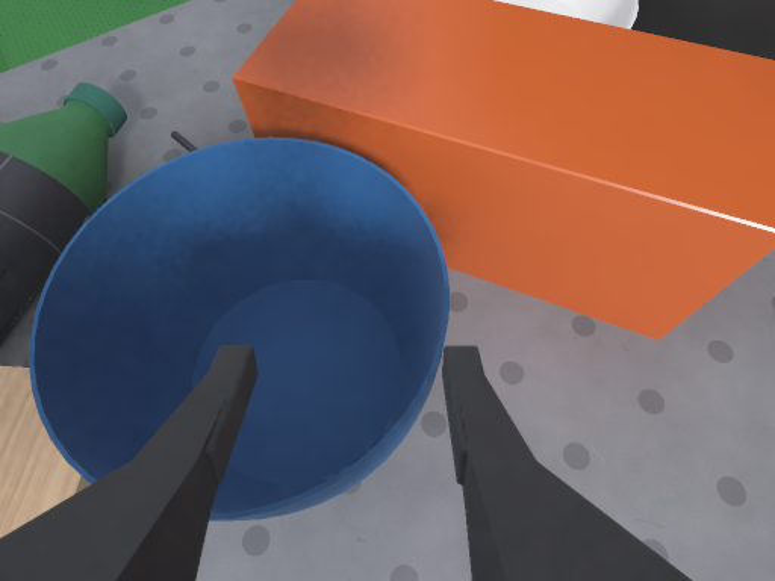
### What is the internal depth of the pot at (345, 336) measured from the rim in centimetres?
9

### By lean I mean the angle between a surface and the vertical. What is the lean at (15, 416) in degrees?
90

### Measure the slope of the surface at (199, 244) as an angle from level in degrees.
81

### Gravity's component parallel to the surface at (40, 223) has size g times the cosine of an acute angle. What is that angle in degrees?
18

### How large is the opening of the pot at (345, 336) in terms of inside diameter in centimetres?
13

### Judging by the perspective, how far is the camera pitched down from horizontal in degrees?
63

